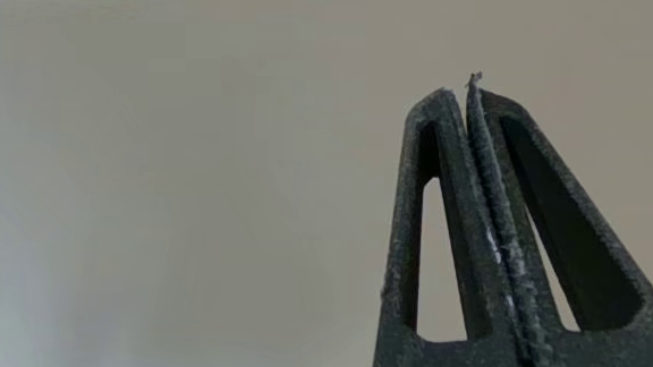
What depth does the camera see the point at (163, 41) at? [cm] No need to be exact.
Somewhere near 32 cm.

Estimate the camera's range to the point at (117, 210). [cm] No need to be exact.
Depth: 40 cm.

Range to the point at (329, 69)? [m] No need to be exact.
0.32 m.

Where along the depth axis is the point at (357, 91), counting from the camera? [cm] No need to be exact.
Depth: 34 cm.

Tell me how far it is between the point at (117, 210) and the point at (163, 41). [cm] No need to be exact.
Roughly 12 cm.

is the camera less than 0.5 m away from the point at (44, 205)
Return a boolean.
True

